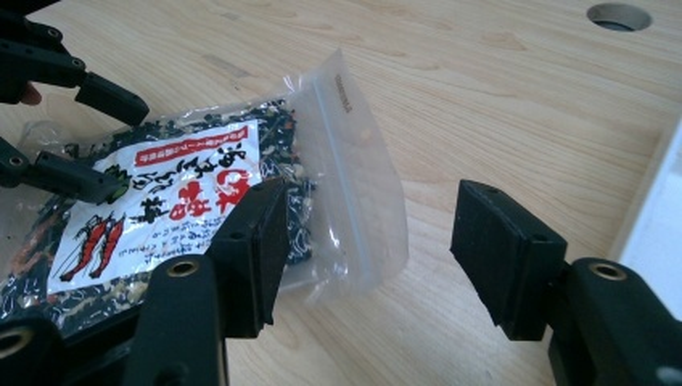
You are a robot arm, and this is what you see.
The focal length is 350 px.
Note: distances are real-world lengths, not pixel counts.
Report the point-to-point distance between the spot at (494,55) and the spot at (473,100).
Around 0.061 metres.

From the camera's point of view, is the spot at (383,340) more than 0.1 metres away? (Y/N)
Y.

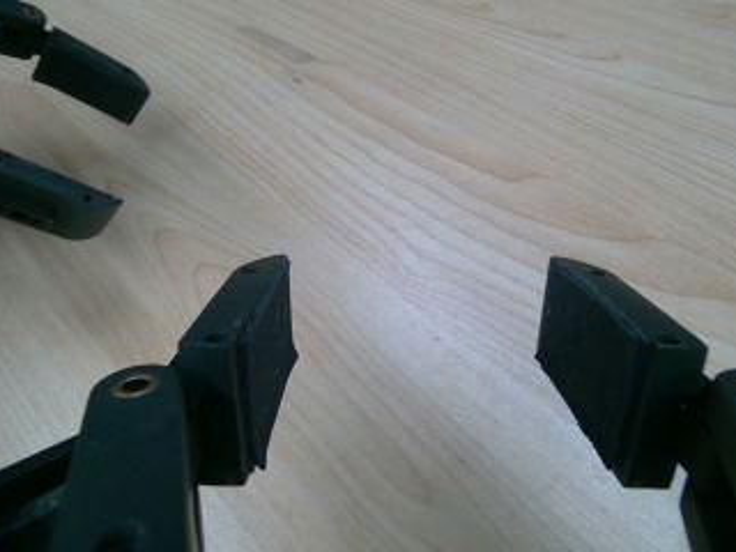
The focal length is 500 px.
Report the point-to-point distance between the spot at (580,330) and the spot at (396,148).
Around 0.158 metres.

From the camera's point of view, is the spot at (403,249) more than 0.09 metres away? (Y/N)
Y.

